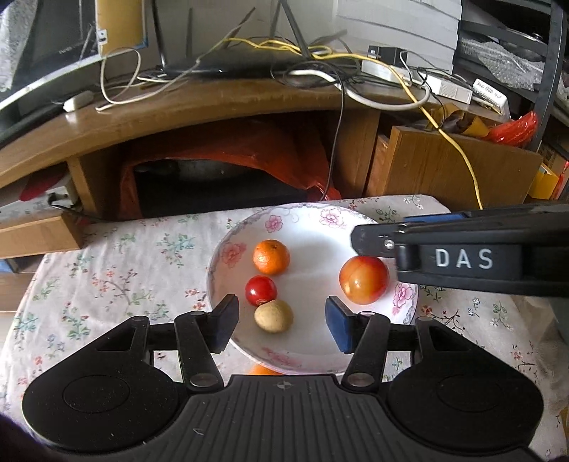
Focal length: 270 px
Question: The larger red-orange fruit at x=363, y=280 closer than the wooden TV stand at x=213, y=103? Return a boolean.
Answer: True

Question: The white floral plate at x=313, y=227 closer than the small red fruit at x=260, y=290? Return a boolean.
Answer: False

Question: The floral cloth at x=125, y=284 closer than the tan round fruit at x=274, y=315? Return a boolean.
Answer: False

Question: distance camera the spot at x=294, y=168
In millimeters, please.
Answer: 403 mm.

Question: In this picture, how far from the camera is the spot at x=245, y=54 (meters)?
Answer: 0.360 m.

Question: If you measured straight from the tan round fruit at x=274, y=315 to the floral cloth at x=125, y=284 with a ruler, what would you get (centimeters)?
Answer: 16.5 cm.

